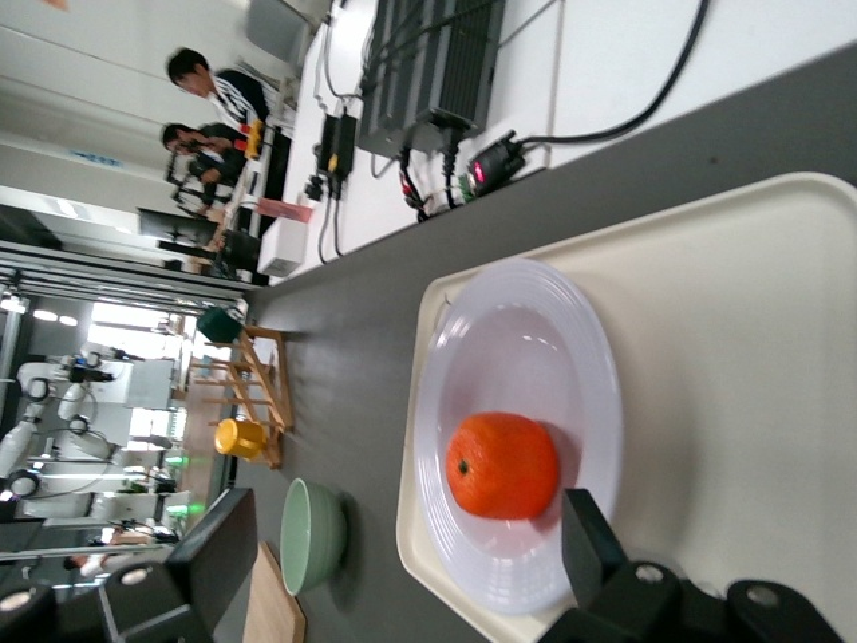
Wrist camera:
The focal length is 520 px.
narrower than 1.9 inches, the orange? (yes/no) no
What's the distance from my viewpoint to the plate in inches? That's 15.4 inches.
